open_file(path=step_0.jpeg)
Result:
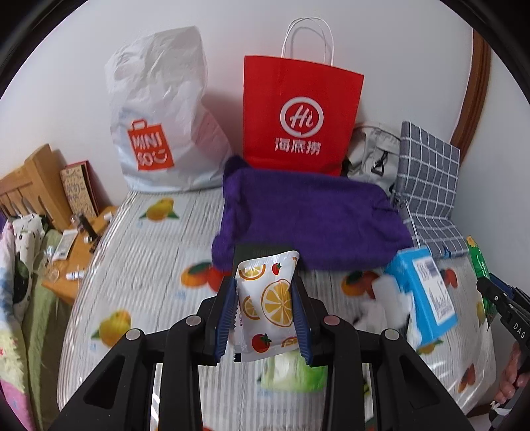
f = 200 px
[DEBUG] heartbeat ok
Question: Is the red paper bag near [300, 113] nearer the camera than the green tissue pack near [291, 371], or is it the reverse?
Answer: The green tissue pack.

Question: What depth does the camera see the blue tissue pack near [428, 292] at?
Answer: 22.1cm.

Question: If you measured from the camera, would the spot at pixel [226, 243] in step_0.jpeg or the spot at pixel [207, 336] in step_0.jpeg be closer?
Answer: The spot at pixel [207, 336] in step_0.jpeg.

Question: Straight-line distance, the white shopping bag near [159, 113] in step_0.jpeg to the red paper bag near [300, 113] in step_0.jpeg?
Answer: 25.2cm.

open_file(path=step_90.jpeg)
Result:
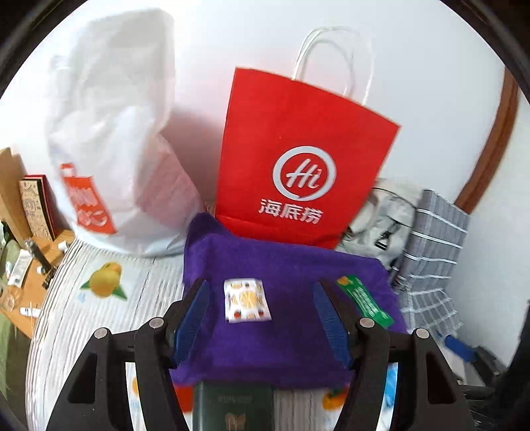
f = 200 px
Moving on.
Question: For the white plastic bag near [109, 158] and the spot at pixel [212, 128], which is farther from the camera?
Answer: The spot at pixel [212, 128].

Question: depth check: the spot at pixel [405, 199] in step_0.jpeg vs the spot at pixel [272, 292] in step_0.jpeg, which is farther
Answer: The spot at pixel [405, 199] in step_0.jpeg.

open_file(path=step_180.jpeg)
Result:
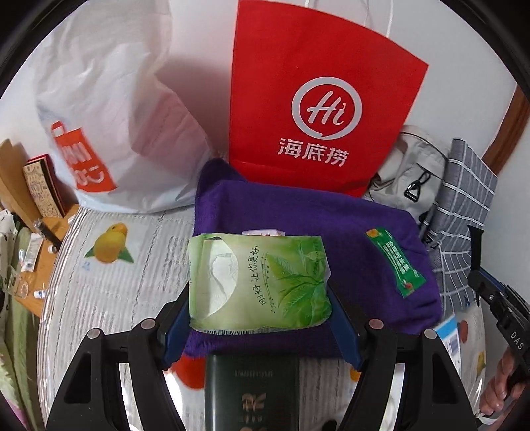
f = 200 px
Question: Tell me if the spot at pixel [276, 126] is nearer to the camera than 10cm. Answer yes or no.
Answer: No.

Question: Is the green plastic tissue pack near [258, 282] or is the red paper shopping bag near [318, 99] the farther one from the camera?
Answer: The red paper shopping bag.

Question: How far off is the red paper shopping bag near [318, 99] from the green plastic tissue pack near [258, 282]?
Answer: 20.4cm.

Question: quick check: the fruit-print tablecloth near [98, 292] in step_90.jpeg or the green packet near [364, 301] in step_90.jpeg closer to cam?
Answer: The fruit-print tablecloth.

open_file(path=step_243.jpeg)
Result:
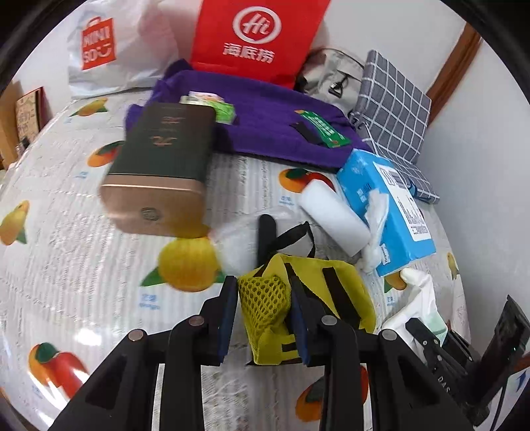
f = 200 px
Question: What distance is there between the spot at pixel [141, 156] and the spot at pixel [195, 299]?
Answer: 11.4cm.

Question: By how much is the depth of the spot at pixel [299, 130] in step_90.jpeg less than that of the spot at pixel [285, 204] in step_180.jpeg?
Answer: 6.2cm.

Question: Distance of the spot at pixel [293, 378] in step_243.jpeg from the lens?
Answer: 13.1cm.

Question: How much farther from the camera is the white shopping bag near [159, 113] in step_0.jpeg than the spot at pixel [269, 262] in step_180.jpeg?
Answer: 14.8cm.

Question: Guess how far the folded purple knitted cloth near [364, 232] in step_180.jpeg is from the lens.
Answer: 29.8cm.

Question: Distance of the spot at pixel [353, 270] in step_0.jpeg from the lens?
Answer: 31.1cm.

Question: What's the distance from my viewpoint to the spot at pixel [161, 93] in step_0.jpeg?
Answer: 22.8cm.

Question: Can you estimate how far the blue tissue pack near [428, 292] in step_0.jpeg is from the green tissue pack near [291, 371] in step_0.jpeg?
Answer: 22.9cm.

